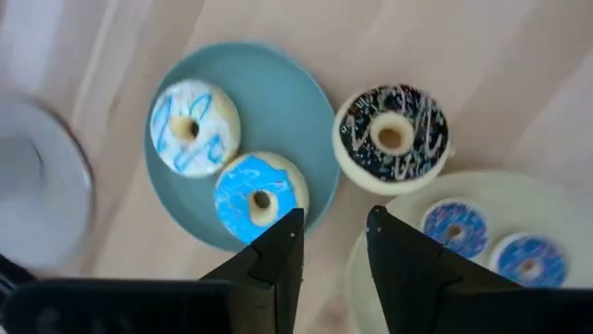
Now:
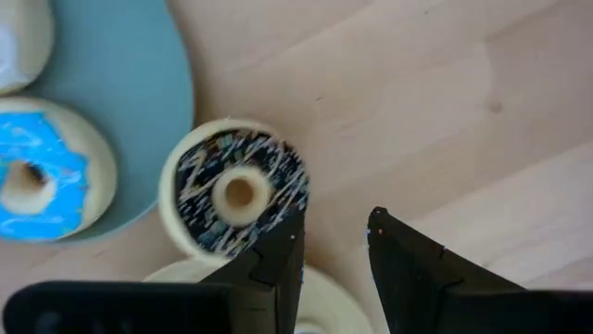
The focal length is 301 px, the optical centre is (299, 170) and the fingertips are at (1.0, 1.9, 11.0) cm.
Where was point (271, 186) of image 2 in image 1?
[409, 118]
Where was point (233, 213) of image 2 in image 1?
[393, 150]
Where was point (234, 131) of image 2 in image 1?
[363, 95]
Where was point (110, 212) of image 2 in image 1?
[313, 207]
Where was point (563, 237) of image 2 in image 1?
out of view
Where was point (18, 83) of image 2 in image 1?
[234, 149]
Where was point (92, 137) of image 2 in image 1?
[283, 160]
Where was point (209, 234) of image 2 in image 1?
[385, 167]
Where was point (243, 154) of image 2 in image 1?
[377, 104]
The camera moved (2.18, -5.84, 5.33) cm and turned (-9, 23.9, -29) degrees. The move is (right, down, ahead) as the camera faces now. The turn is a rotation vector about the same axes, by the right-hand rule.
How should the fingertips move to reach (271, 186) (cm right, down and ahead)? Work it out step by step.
Same point in image 1: (409, 118)
Lens distortion: small
With the camera's turn undone = (409, 118) rotated by (9, -23.9, 29) degrees = (307, 102)
Shift in y = 102 - 186 = -84 px
Pixels from centre = 102 - 170 = -68 px
Depth = (focal length * move down - pixels from centre * move ahead) / shift = (301 * (-5.84) - (-68) * 5.33) / (-84) = (-1757.84 - (-362.44)) / (-84) = -1395.4 / (-84) = 16.6 cm
Right of the camera = (x - centre x) * depth / focal length = (271 - 299) * 16.6 / 301 = -1.5 cm
Down from the camera = (y - centre y) * depth / focal length = (186 - 170) * 16.6 / 301 = 0.9 cm
From the fingertips = (right, down, depth) - fingertips = (-1.5, 0.9, 16.6) - (1.0, 1.9, 11.0) = (-2.5, -1.0, 5.6) cm
Between the fingers? no
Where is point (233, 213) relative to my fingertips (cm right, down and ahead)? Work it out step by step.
Same point in image 1: (393, 150)
Lens distortion: small
With the camera's turn undone = (393, 150) rotated by (9, -23.9, 29) degrees = (279, 121)
Shift in y = 121 - 213 = -92 px
Pixels from centre = 121 - 170 = -49 px
Depth = (focal length * move down - pixels from centre * move ahead) / shift = (301 * (-5.84) - (-49) * 5.33) / (-92) = (-1757.84 - (-261.17)) / (-92) = -1496.67 / (-92) = 16.3 cm
Right of the camera = (x - centre x) * depth / focal length = (233 - 299) * 16.3 / 301 = -3.6 cm
Down from the camera = (y - centre y) * depth / focal length = (213 - 170) * 16.3 / 301 = 2.3 cm
From the fingertips = (right, down, depth) - fingertips = (-3.6, 2.3, 16.3) - (1.0, 1.9, 11.0) = (-4.6, 0.4, 5.3) cm
Between the fingers? no
